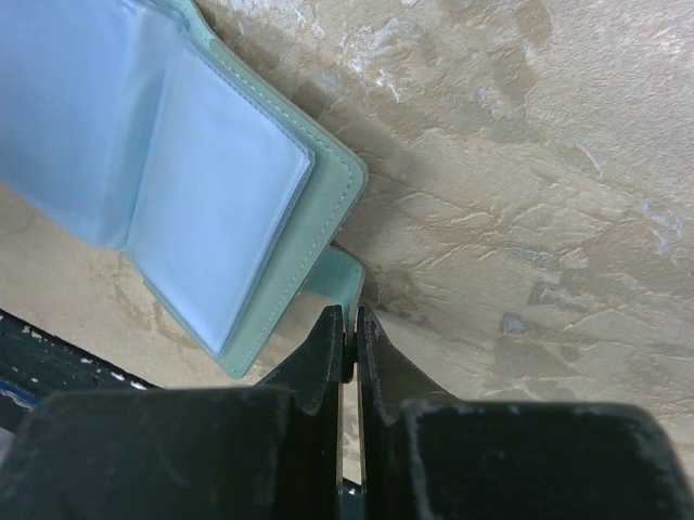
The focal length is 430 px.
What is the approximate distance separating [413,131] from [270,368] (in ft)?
0.40

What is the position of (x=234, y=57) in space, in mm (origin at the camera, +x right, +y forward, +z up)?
(-33, 114, 56)

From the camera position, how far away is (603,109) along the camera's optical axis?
0.353 feet

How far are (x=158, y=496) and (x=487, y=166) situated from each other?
11.6 centimetres

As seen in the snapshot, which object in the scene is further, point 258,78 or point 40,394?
point 40,394

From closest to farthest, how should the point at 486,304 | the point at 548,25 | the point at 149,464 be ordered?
the point at 149,464, the point at 548,25, the point at 486,304

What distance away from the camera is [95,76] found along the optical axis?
0.13 m

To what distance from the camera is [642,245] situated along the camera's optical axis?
0.12 metres

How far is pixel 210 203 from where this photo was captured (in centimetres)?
13.1

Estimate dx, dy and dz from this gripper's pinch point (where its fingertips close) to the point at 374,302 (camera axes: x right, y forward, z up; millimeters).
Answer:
(8, 8, 5)

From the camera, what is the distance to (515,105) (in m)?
0.11

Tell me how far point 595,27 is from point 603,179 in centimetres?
3.8

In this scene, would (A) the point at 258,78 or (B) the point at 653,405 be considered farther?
(B) the point at 653,405

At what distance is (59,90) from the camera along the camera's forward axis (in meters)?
0.14

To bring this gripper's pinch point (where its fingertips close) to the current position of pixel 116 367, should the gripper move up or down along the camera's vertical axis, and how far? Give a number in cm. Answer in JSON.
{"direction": "down", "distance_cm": 3.7}

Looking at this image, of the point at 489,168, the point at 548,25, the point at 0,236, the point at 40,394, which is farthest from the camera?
the point at 40,394

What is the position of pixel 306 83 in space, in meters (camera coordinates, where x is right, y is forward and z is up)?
(-0.015, 0.127, 0.055)

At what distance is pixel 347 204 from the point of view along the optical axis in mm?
110

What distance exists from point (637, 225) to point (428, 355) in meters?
0.08

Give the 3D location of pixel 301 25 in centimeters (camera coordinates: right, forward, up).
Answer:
(-1.5, 12.0, 6.8)

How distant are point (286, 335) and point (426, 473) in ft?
0.50

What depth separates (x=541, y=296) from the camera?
0.14 meters

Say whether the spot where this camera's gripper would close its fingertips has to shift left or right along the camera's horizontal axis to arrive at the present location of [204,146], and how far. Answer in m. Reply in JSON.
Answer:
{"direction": "left", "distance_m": 0.043}

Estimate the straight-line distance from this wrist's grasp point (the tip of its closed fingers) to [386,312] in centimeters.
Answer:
1.5

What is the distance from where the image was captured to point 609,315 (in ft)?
0.43

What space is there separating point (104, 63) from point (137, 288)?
10.1 centimetres

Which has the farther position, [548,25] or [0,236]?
[0,236]
